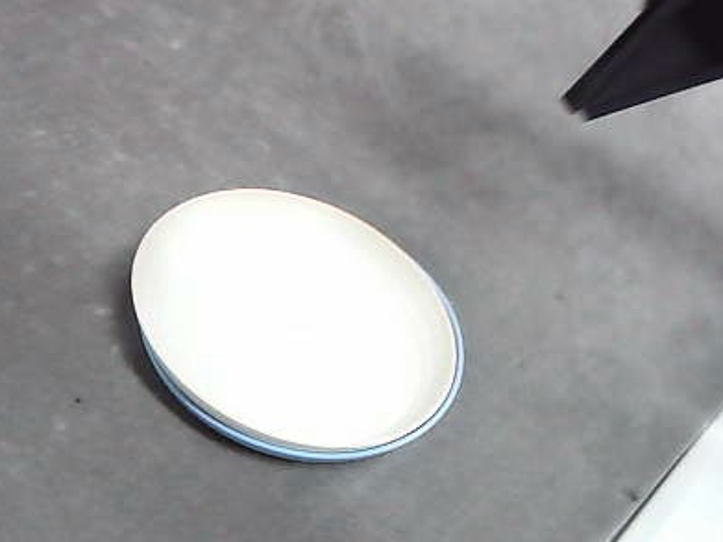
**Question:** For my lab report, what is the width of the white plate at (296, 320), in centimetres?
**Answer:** 20.6 cm.

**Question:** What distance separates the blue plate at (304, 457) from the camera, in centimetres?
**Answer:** 45.8 cm.

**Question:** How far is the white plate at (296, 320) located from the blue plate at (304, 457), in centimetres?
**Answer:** 10.3 cm.

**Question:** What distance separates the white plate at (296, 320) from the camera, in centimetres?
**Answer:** 52.4 cm.

